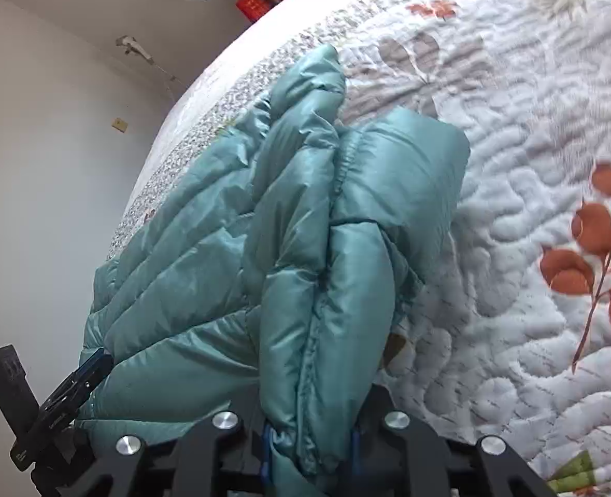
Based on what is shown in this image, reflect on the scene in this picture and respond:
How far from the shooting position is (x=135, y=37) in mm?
1460

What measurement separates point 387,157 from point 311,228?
0.134ft

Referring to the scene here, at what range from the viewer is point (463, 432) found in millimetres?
102

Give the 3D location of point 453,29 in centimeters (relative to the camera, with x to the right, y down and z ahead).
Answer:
(13.2, -20.8, 22.0)

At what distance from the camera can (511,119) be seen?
0.485 feet

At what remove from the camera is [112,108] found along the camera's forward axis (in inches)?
61.80

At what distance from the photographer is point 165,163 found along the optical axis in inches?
28.08

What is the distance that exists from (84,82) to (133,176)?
0.776 metres

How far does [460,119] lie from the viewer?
17.4cm

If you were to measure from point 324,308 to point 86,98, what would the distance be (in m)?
2.106

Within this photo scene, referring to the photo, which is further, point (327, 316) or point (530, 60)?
point (530, 60)

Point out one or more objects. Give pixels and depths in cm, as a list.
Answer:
- jacket (299, 265): 10.7 cm

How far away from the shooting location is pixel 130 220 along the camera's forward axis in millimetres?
739

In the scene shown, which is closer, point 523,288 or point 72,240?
point 523,288

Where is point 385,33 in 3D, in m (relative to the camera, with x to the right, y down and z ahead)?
(0.085, -0.241, 0.288)

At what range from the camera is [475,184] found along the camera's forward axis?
151 millimetres

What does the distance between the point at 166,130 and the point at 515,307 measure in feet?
3.789

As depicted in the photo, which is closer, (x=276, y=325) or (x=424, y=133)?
(x=276, y=325)
